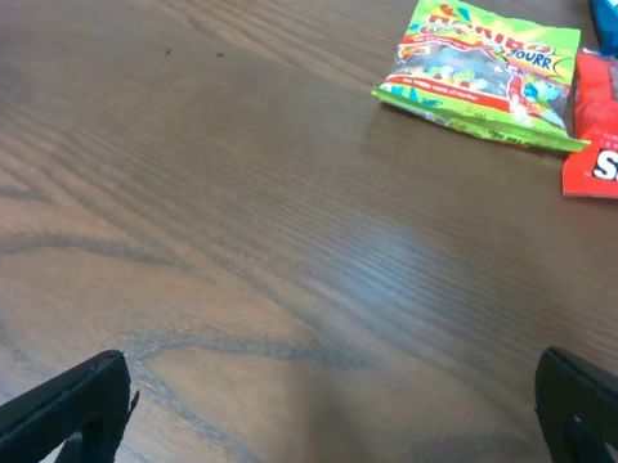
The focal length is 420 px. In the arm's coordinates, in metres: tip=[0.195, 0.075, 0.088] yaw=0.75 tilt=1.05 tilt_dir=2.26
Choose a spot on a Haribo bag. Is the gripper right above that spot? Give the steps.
Haribo bag: pixel (483, 64)
Spot straight below the gripper: (301, 448)
Error right in the picture ≈ 0.121 m
Error up in the picture ≈ 0.250 m
Picture right, in the arm's axes = (cos(yaw), sin(yaw)) = (cos(0.75), sin(0.75)) = (0.732, 0.682)
Picture up, in the arm's axes = (-sin(yaw), cos(yaw)) = (-0.682, 0.732)
Move = error right × picture right + error up × picture up = 0.121 × (0.732, 0.682) + 0.250 × (-0.682, 0.732) = (-0.082, 0.266) m
New position = tip + move = (0.195, 0.075) + (-0.082, 0.266) = (0.113, 0.341) m
Length of the move = √((-0.082)² + 0.266²) = 0.278 m
Lined up (within 0.02 m)? 0.278 ≥ 0.02, so no
